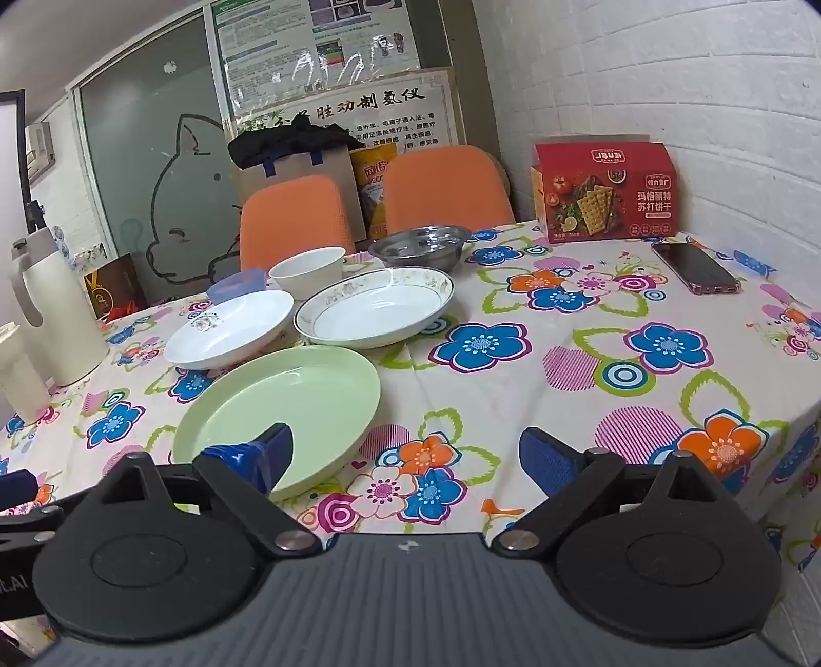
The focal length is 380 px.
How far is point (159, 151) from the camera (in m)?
1.327
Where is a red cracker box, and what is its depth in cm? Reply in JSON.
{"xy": [603, 188], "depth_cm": 49.2}
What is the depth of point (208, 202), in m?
1.479
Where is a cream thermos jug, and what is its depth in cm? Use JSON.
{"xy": [83, 350], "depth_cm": 46.0}
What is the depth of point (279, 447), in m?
0.120
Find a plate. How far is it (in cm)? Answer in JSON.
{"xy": [374, 309], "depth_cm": 45.7}
